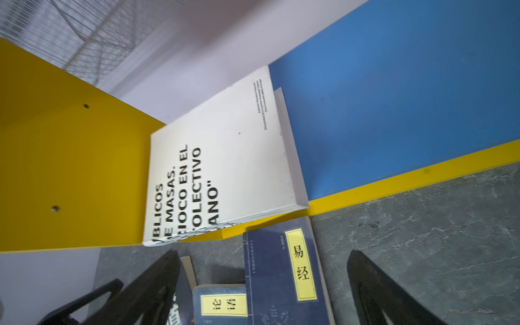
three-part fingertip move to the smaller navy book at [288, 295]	Right 1.6 in, down 8.5 in and forward 3.9 in.
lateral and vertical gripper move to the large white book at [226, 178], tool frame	Left 1.5 in and down 0.9 in.
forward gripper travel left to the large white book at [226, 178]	4.2 in.
